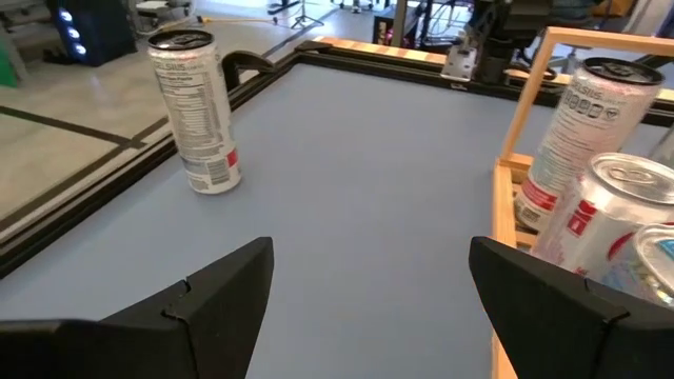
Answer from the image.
The silver cola can at pixel (616, 200): still ahead of the fingertips after they advance 6 centimeters in the direction they face? Return a boolean. true
Must the jaws be moved left so they line up with the silver cola can at pixel (616, 200)? Return a boolean. false
